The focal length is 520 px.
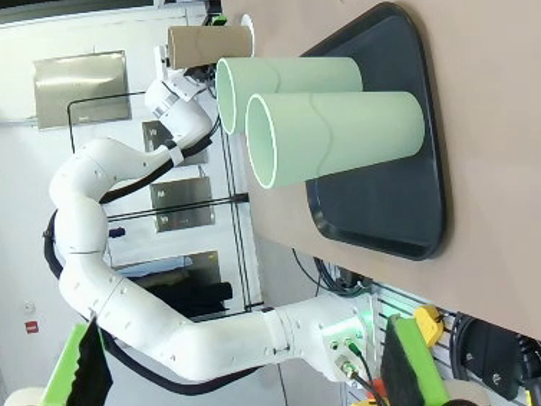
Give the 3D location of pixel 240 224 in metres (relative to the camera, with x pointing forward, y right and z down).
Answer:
(4.211, -0.241, 0.174)

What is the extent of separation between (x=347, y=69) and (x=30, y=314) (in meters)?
4.078

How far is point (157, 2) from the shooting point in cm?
385.0

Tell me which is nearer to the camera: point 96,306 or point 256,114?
point 256,114

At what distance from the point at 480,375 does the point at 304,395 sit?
3.933 m

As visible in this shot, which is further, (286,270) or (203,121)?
(286,270)

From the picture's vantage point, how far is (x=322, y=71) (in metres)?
0.580

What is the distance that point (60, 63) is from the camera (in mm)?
3958

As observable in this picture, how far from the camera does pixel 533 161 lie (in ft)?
1.186

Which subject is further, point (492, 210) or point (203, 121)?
point (203, 121)

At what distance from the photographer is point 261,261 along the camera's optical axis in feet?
13.631

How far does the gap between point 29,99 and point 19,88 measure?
0.137m

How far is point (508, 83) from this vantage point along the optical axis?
1.217 ft

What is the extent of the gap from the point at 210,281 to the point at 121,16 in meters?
2.326

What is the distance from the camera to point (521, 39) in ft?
1.134

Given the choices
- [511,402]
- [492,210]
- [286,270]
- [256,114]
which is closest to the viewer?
[492,210]

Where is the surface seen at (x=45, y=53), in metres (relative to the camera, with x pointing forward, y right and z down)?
(3.929, -1.857, -1.235)

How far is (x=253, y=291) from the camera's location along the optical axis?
422.2 cm

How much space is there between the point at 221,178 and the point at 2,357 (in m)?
2.415

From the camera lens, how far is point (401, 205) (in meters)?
0.556

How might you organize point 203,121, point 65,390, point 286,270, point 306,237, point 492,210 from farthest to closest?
point 286,270
point 203,121
point 306,237
point 492,210
point 65,390

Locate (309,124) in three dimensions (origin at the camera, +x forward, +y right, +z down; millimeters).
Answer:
(441, 33, -67)

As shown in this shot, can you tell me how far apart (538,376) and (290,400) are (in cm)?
437.0
